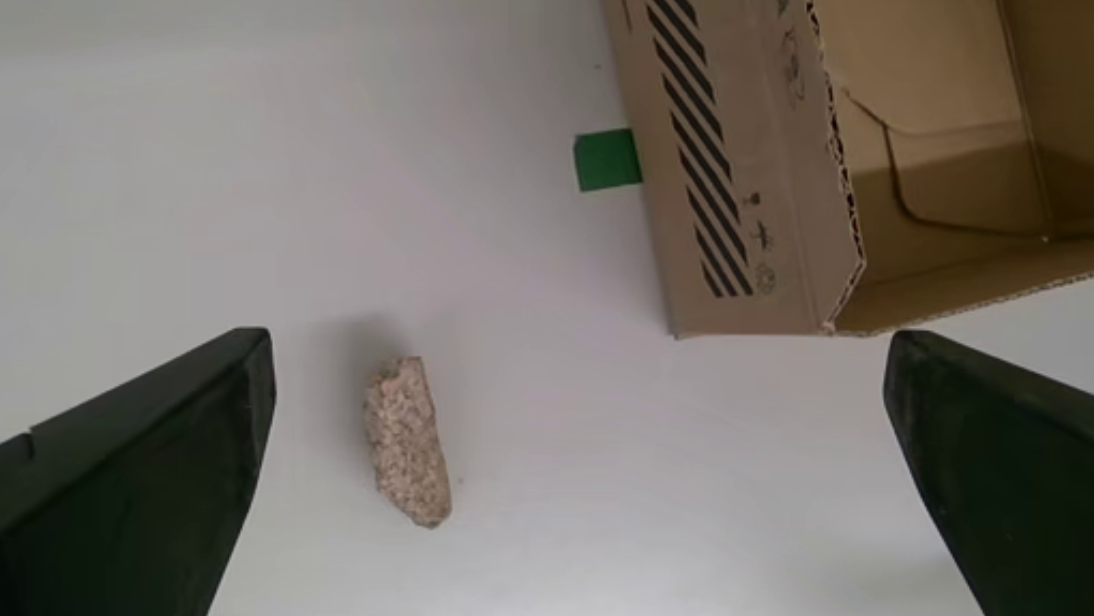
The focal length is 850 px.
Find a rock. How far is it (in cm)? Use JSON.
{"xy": [400, 406], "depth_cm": 30.0}
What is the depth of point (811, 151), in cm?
24.6
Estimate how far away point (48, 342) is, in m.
0.300
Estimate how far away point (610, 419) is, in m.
0.358
